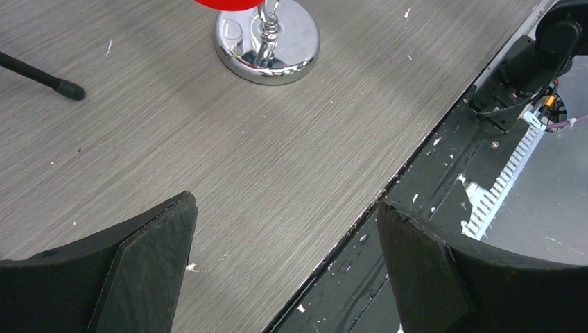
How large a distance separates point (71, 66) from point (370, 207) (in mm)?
405

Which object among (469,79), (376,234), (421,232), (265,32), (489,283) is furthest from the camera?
(469,79)

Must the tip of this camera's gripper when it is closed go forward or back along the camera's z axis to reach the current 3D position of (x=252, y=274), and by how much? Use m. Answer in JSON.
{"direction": "forward", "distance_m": 0.174}

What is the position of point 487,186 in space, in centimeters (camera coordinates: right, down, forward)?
(26.6, 2.6, 40.8)

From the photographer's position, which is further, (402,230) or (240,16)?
(240,16)

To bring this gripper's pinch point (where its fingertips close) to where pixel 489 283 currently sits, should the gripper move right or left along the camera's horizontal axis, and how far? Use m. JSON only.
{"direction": "right", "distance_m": 0.047}

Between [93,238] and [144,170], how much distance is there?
0.273m

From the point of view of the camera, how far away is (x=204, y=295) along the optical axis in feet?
1.014

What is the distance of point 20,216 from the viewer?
0.302 metres

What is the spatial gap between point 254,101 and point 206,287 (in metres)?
0.228

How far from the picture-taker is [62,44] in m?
0.367

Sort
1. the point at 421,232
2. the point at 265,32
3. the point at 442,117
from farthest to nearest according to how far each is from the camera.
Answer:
1. the point at 442,117
2. the point at 265,32
3. the point at 421,232

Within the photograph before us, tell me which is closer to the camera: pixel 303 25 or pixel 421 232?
pixel 421 232

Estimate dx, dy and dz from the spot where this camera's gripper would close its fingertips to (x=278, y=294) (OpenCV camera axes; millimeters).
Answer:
(-14, 119, 172)

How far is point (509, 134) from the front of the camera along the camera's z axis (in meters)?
0.443

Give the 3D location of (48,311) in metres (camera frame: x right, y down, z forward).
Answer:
(-0.049, 0.029, 0.059)

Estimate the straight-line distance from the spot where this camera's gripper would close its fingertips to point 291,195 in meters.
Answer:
0.210

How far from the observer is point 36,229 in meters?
0.301

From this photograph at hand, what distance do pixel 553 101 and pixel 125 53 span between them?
646 millimetres

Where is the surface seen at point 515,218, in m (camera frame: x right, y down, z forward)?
(0.300, 0.069, 0.401)

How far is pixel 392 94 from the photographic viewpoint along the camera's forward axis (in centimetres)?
43.2

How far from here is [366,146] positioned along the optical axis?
39.8 centimetres

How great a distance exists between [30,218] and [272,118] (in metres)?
0.280

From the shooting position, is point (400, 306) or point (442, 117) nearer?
point (400, 306)

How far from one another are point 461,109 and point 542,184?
15.6cm

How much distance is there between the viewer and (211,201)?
34.0 cm

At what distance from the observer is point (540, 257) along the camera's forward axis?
38.8 cm
